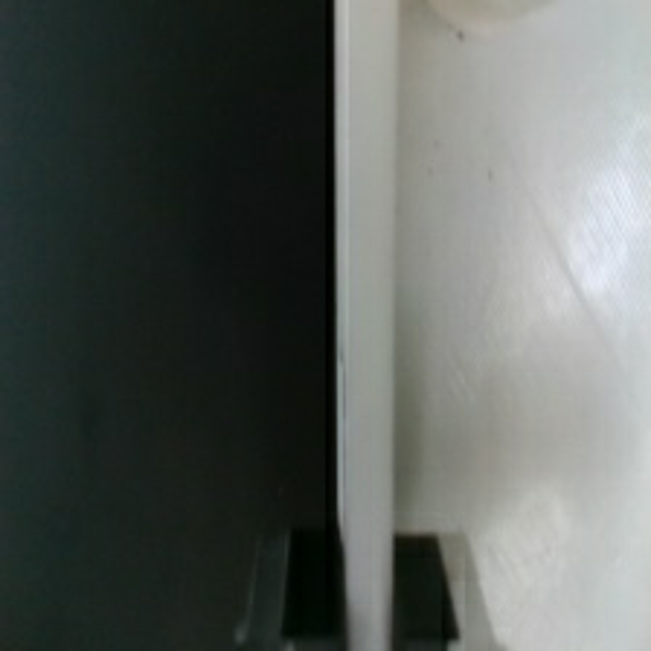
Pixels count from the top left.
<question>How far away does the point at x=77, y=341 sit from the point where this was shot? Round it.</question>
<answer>I'd say 0.11 m.</answer>
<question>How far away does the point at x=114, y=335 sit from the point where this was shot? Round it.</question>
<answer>I'd say 0.11 m.</answer>
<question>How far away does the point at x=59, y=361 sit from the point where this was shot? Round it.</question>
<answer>I'd say 0.11 m.</answer>
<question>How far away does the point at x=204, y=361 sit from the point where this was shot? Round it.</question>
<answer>I'd say 0.11 m.</answer>
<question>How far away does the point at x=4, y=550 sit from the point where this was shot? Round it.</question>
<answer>I'd say 0.12 m.</answer>
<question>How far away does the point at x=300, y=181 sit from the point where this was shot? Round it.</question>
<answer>I'd say 0.10 m.</answer>
